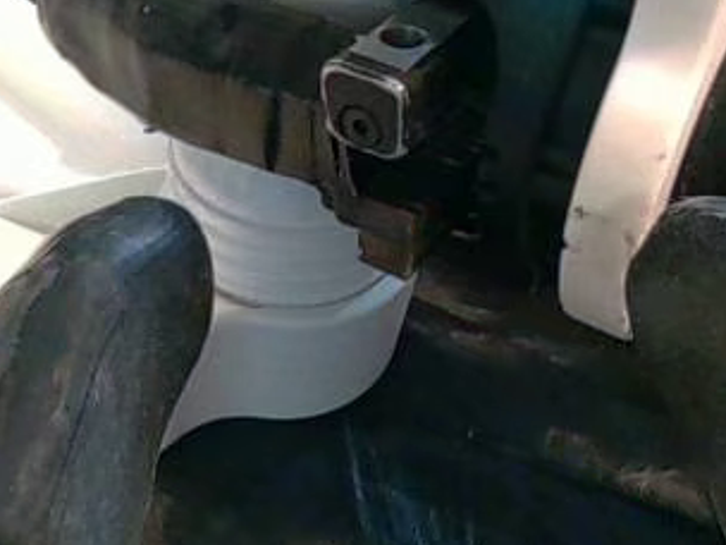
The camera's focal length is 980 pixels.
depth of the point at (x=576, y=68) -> 107 millimetres
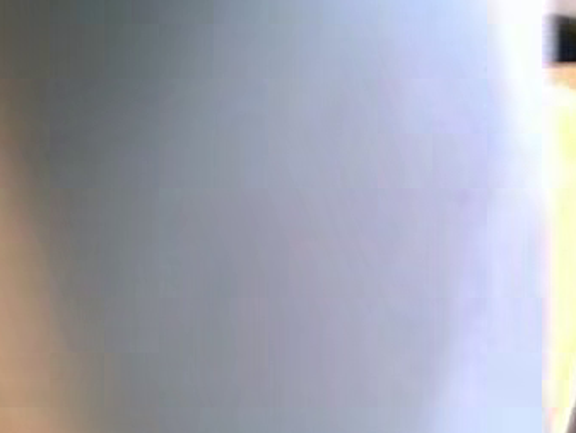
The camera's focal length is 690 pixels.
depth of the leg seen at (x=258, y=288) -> 48 millimetres
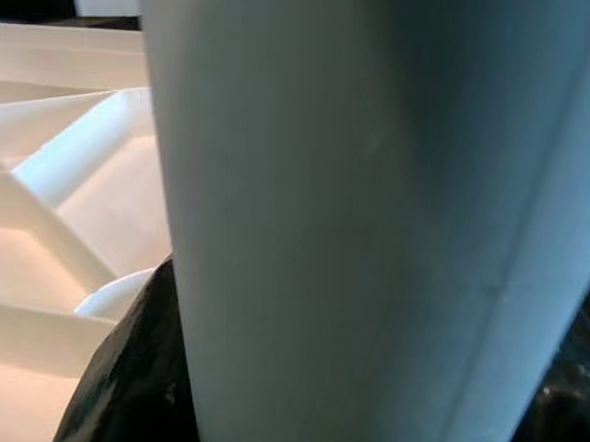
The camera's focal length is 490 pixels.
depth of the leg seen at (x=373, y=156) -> 46 millimetres
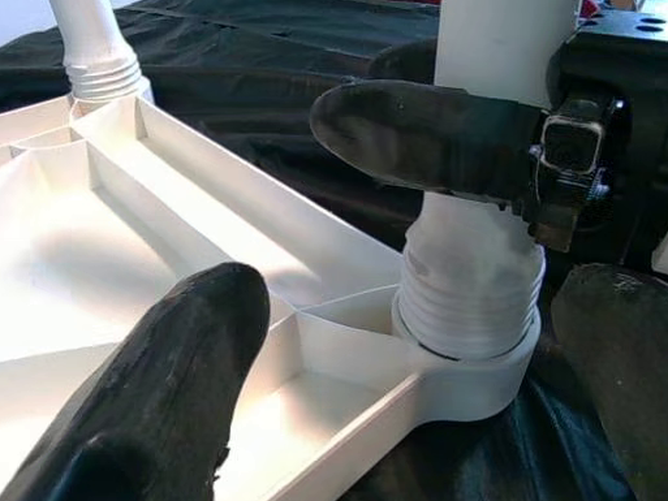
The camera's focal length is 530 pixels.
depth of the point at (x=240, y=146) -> 327 millimetres
